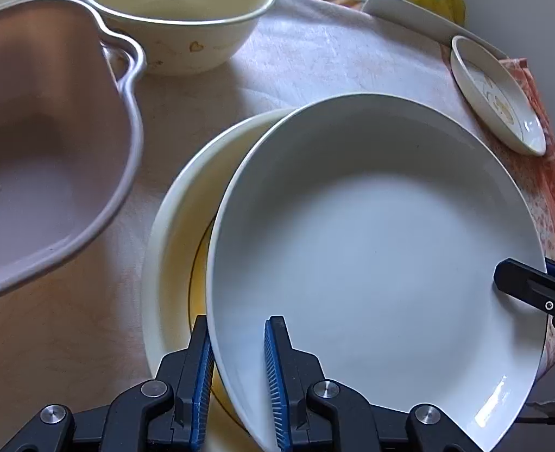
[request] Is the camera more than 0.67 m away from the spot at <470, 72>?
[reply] No
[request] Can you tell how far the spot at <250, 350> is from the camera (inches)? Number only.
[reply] 4.4
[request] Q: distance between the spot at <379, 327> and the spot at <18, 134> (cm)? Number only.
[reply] 20.8
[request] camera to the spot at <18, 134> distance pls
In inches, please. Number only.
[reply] 5.5
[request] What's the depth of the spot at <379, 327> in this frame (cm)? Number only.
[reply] 13.7
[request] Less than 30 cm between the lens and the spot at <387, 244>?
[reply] Yes
